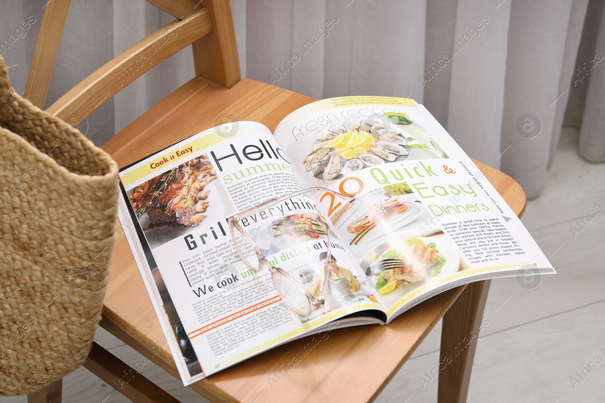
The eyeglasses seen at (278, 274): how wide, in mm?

129 mm

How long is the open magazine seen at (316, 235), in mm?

394 mm

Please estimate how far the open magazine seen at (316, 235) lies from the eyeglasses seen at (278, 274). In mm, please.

58 mm

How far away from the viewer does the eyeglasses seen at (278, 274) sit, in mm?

741 mm

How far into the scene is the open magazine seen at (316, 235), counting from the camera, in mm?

765 mm

